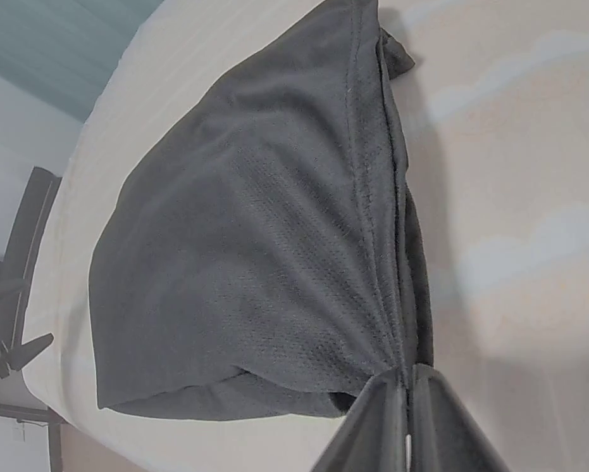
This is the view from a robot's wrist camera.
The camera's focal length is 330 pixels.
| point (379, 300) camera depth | 106 mm. |
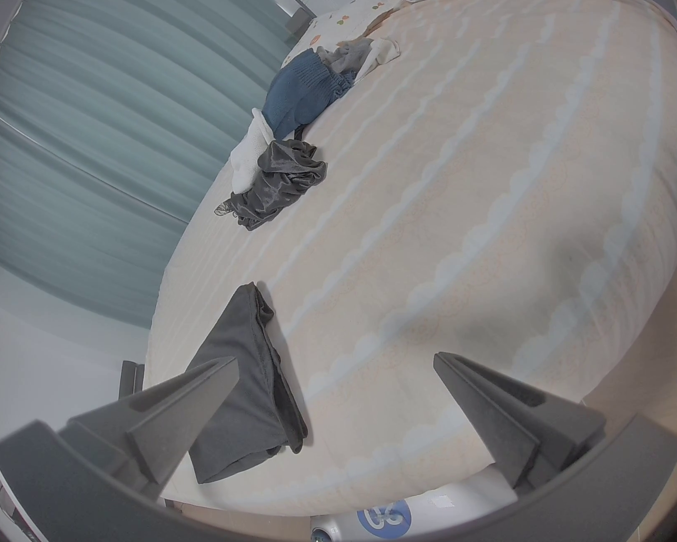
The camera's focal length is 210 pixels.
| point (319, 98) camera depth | 360 mm. |
